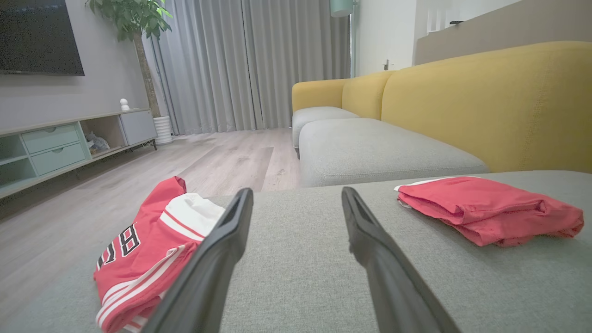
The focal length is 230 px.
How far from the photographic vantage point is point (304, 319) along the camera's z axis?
206 mm

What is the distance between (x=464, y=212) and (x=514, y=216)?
0.188 feet

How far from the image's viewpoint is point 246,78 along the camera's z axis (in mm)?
3449

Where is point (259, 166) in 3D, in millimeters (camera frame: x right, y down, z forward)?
(-303, -83, 1865)

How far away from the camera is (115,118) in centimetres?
214.8

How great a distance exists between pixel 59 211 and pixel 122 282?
1.669 m

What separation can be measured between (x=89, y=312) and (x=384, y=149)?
0.794m

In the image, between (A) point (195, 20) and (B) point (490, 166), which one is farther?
(A) point (195, 20)

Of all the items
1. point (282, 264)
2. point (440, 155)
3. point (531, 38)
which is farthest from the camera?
point (531, 38)

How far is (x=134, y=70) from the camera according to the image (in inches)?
112.30

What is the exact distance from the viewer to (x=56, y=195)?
5.071 feet

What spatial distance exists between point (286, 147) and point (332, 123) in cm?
110.5

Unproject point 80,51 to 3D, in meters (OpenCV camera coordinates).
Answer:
(-2.085, -1.219, 2.066)

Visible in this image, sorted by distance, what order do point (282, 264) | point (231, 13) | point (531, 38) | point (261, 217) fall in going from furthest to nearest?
1. point (231, 13)
2. point (531, 38)
3. point (261, 217)
4. point (282, 264)

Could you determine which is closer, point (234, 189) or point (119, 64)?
point (234, 189)

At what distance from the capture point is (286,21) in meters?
3.216

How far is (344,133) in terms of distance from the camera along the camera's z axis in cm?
104.1

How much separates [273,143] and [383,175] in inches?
81.26

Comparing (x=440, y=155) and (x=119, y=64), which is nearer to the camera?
(x=440, y=155)

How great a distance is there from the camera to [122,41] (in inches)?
104.51

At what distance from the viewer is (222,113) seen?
359.5 centimetres

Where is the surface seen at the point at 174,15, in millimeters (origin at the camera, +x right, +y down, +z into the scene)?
(-1755, -2319, 3152)

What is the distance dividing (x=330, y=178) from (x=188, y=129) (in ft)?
11.776
